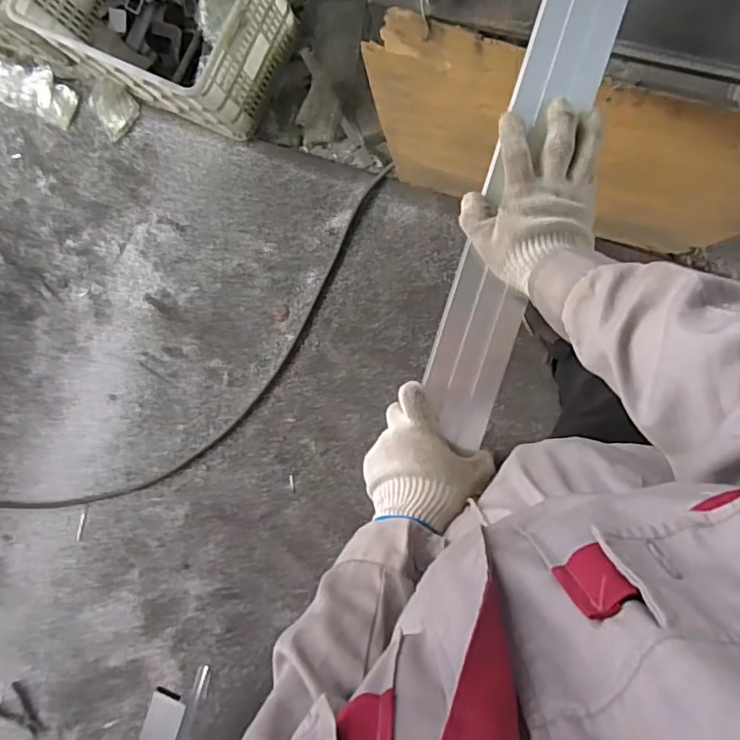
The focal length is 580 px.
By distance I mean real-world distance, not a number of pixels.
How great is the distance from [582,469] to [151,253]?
1.27 m

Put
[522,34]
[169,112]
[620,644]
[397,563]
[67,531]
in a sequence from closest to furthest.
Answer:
[620,644] < [397,563] < [522,34] < [169,112] < [67,531]

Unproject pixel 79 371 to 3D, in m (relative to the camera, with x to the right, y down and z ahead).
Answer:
(-0.746, -0.004, 1.497)

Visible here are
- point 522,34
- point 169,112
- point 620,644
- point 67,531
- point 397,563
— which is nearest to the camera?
point 620,644

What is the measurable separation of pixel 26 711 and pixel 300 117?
1660mm

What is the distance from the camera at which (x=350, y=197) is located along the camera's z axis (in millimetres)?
1398

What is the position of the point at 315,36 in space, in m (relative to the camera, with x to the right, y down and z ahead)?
(-0.137, -0.829, 1.349)

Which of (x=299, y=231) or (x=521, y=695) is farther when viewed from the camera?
(x=299, y=231)

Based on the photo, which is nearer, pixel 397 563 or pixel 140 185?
pixel 397 563

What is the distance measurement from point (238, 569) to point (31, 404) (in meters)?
0.68

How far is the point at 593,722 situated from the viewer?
215 millimetres

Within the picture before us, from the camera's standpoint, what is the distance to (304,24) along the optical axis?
52.99 inches

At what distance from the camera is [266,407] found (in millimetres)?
1459

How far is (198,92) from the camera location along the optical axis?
1.16 metres

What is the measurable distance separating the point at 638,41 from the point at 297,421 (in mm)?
1091

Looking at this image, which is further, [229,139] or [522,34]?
[229,139]

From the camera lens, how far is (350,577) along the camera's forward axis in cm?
51.1

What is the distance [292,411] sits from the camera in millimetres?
1440

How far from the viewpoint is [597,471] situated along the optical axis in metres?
0.50

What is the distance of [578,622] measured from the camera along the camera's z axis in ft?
0.80

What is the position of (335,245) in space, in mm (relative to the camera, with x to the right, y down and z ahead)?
(-86, -313, 1407)

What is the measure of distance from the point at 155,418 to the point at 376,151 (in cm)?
87.3

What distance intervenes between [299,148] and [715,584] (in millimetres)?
1364
